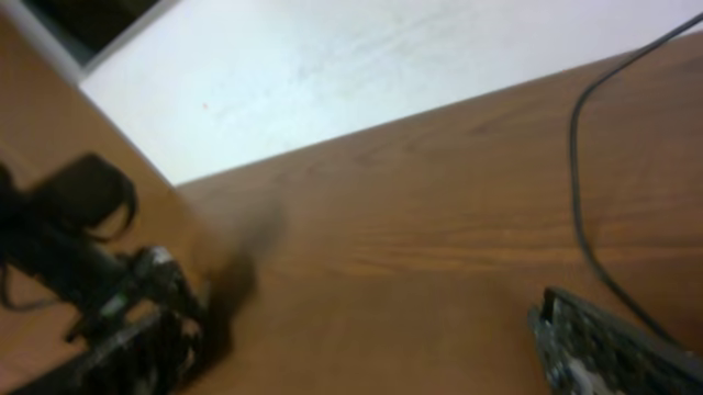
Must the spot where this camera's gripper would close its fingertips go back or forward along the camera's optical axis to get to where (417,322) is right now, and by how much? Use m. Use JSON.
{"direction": "forward", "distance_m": 0.213}

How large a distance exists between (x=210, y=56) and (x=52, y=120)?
0.459 meters

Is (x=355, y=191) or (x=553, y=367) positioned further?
(x=355, y=191)

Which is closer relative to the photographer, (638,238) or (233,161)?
(638,238)

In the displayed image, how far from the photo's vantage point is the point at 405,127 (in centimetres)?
59.1

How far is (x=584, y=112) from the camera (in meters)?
0.405

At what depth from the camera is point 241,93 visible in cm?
73.5

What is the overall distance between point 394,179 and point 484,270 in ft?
0.682

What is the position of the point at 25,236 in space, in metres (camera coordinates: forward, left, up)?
(0.317, 0.290, -0.036)

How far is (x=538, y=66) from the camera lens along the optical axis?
51.9 centimetres

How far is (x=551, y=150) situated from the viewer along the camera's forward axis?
385 mm

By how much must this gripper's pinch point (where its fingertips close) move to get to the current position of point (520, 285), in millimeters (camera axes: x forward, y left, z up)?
(192, -139, -38)

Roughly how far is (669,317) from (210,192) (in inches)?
32.13

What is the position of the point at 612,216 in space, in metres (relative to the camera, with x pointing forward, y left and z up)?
(0.295, -0.220, -0.017)

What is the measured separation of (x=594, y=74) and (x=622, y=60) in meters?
0.034

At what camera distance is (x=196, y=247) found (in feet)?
2.130

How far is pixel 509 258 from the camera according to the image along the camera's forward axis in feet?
1.020

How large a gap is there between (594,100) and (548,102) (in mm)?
52

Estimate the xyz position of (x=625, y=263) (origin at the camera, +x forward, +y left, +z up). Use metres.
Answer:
(0.262, -0.206, -0.050)

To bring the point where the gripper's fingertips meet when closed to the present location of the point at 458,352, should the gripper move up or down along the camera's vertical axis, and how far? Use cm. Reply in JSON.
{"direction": "down", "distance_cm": 8.5}

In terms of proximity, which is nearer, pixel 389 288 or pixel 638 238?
pixel 638 238

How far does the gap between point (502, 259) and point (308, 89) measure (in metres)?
0.492

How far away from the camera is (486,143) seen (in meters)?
0.452

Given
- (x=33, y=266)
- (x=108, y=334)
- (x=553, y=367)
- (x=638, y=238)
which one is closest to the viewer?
(x=553, y=367)

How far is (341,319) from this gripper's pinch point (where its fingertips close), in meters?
0.273

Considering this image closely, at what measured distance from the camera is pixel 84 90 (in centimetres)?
89.4

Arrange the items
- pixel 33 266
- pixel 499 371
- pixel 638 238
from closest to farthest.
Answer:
pixel 499 371
pixel 638 238
pixel 33 266
